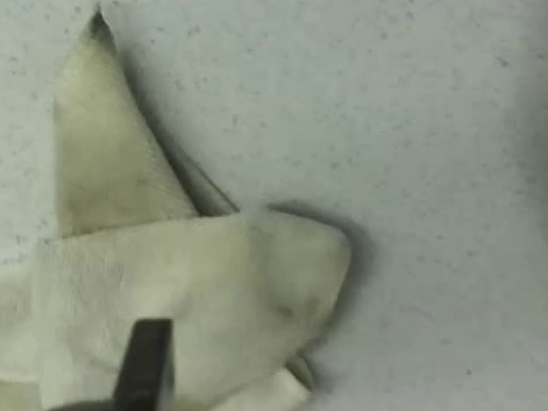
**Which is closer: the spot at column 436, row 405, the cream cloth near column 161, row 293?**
cream cloth near column 161, row 293

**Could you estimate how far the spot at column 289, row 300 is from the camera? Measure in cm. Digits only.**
33.8

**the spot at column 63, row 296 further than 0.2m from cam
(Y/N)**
Y

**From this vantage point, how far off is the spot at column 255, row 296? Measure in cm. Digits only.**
33.7

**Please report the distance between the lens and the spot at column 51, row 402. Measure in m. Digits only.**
0.381

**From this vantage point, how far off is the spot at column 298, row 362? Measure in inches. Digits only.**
14.9

